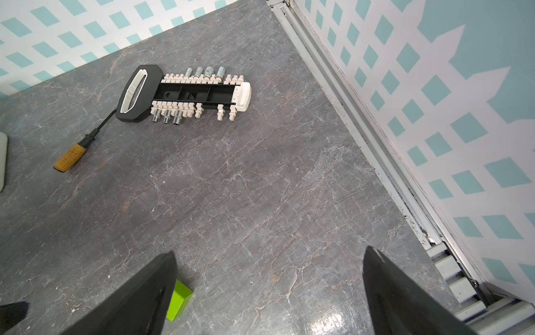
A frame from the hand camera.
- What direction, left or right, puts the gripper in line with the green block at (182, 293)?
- Left
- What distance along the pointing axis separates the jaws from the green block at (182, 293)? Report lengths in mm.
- ~101mm
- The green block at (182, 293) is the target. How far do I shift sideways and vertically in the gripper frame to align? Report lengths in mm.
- Left 119mm, down 195mm
